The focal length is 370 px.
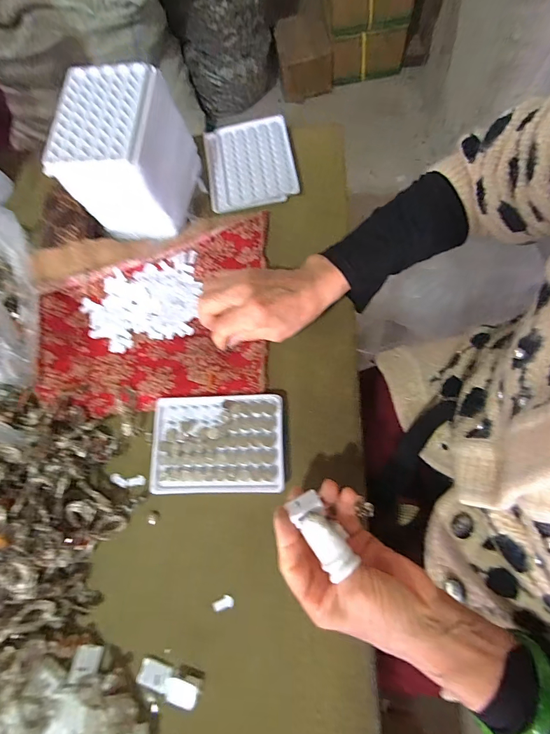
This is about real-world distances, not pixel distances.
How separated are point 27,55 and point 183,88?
0.487 m

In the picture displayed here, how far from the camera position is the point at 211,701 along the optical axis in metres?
0.313

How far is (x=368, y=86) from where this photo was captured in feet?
5.139

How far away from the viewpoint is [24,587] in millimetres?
307

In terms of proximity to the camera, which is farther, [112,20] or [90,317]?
[112,20]

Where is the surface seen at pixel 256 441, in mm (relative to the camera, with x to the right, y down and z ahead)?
(-18, 73, 361)

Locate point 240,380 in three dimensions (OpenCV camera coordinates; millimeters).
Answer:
(-36, 14, 391)

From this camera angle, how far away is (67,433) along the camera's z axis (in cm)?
37.8

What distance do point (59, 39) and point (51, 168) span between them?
1.152 metres

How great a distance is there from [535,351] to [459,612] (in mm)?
195

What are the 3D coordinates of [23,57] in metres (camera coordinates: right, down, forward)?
(-0.777, -0.955, 1.127)

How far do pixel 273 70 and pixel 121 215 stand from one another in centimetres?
151.8

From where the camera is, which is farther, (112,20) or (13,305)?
(112,20)

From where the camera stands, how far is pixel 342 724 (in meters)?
0.301

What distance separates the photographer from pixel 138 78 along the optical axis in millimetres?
369

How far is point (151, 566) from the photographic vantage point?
0.356 m

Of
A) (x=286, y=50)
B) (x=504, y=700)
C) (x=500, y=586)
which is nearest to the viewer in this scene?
(x=504, y=700)

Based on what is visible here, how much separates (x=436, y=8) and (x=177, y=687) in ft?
6.448

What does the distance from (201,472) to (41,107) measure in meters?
1.586

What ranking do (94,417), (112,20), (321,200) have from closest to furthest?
(94,417) → (321,200) → (112,20)

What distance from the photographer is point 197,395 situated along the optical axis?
0.390 m

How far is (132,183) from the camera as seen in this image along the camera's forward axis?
14.45 inches

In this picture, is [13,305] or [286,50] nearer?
[13,305]
